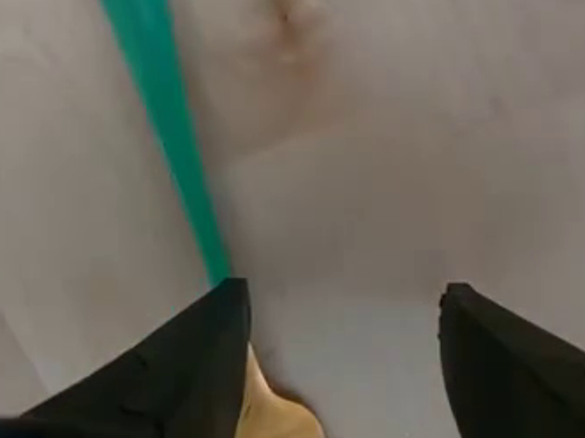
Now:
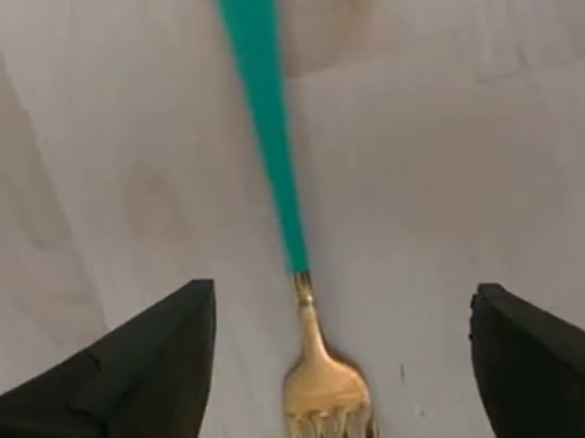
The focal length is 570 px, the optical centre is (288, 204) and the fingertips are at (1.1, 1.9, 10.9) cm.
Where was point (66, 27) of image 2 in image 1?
out of view
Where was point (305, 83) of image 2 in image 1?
[250, 159]
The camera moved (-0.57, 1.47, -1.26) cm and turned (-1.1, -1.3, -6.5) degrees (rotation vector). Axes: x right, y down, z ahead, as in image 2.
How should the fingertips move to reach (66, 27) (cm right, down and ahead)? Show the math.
Same point in image 1: out of view, so can't triangulate
Estimated depth ≈ 11.9 cm
Right of the camera = (x − centre x) × depth ÷ focal length = (66 − 288) × 11.9 ÷ 570 = -4.6 cm
Down from the camera = (y − centre y) × depth ÷ focal length = (27 − 204) × 11.9 ÷ 570 = -3.7 cm
Offset = (right, down, depth) − fingertips = (-4.6, -3.7, 11.9) − (1.1, 1.9, 10.9) = (-5.7, -5.6, 1.0) cm
Between the fingers? no
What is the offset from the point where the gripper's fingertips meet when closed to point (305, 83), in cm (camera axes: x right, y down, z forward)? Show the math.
Same point in image 1: (250, 159)
Lens distortion: small
Without the rotation = (250, 159) rotated by (1.1, 1.3, 6.5) degrees = (269, 145)
Shift in y = 145 − 83 = 62 px
Pixels from centre = 145 − 204 = -59 px
Depth = (focal length × move down − pixels from centre × move ahead) ÷ shift = (570 × 1.47 − (-59) × (-1.26)) ÷ 62 = (837.9 − 74.34) ÷ 62 = 763.56 ÷ 62 = 12.3 cm
Right of the camera = (x − centre x) × depth ÷ focal length = (305 − 288) × 12.3 ÷ 570 = 0.4 cm
Down from the camera = (y − centre y) × depth ÷ focal length = (83 − 204) × 12.3 ÷ 570 = -2.6 cm
Offset = (right, down, depth) − fingertips = (0.4, -2.6, 12.3) − (1.1, 1.9, 10.9) = (-0.7, -4.5, 1.4) cm
Between the fingers? no
